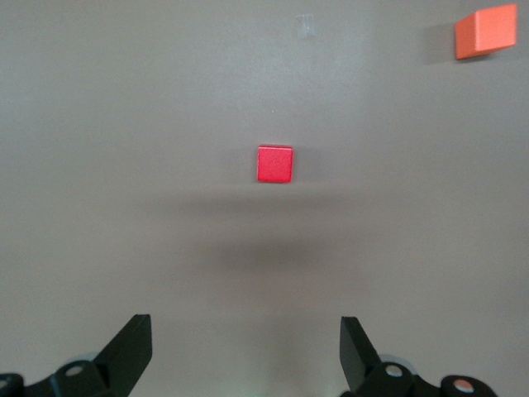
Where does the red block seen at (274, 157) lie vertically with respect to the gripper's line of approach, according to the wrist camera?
You need 9.9 centimetres up.
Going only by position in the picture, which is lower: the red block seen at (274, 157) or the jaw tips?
The jaw tips are lower in the picture.
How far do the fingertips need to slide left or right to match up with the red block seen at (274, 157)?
2.1 centimetres right, more or less.
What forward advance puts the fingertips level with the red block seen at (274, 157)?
Around 29.6 centimetres forward.
